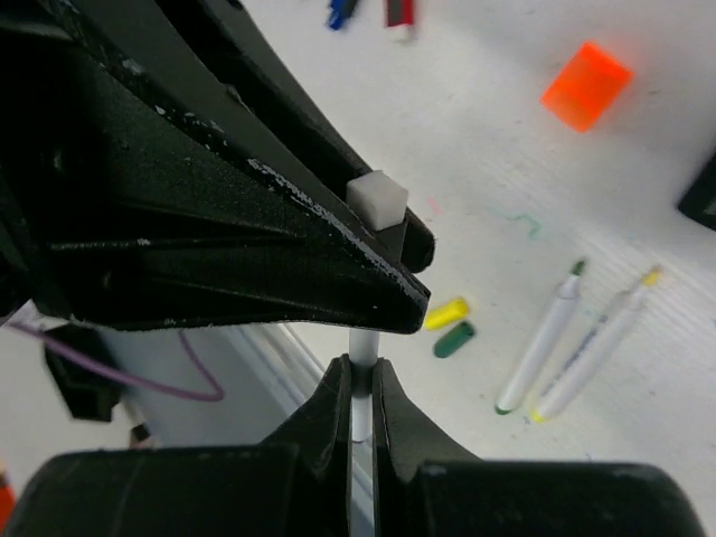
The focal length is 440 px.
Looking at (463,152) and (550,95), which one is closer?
(550,95)

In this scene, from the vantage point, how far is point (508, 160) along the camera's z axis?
0.237 m

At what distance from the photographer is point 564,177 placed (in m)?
0.221

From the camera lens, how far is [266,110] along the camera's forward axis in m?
0.095

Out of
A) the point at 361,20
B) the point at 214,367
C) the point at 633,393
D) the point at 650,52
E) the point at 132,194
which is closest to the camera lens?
the point at 132,194

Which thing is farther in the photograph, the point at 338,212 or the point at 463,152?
the point at 463,152

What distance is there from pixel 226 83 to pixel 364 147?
0.216 metres

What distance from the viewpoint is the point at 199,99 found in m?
0.073

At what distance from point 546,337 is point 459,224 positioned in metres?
0.082

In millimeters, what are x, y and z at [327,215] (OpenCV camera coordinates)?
(-8, -12, 87)

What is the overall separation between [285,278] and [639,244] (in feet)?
0.603

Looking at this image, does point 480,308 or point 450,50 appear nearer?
point 450,50

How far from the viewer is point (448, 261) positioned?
0.923 ft

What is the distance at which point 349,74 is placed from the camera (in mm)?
291

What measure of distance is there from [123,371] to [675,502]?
0.916 metres

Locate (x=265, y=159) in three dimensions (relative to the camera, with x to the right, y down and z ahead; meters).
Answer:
(-0.018, -0.021, 0.080)

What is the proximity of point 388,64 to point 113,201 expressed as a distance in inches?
8.81

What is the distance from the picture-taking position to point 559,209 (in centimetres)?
22.7

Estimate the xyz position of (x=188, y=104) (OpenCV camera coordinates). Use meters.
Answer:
(-0.029, -0.028, 0.071)

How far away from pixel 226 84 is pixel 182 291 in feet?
0.156

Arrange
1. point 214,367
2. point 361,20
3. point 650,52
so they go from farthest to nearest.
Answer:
point 214,367 > point 361,20 > point 650,52

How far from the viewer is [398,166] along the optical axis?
285 millimetres

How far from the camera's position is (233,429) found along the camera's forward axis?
56.4 cm
